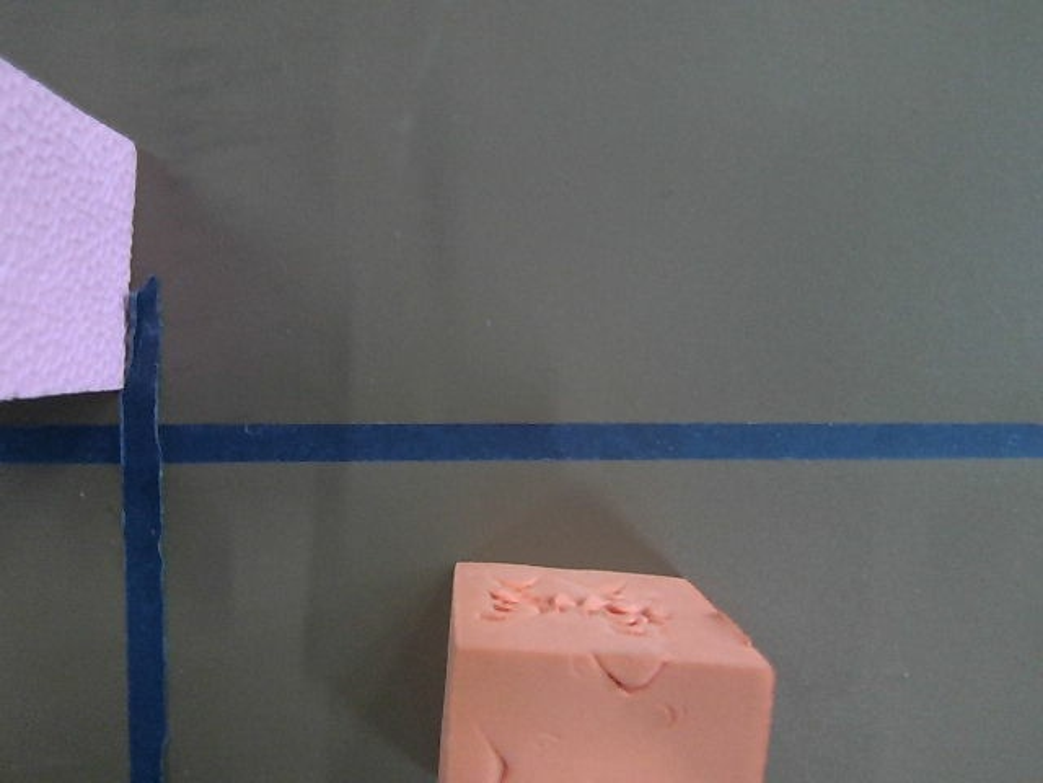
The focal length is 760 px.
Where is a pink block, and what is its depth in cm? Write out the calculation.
Location: (67, 167)
Opposite edges: (68, 105), (68, 392)
Span in the image = 392 - 105 = 287 px
Actual span ~ 5.8 cm
Distance = focal length * actual span / span in the image = 760 * 5.8 / 287 = 15.4 cm
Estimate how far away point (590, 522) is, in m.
0.20
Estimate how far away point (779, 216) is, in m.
0.20
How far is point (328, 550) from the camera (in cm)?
19.5
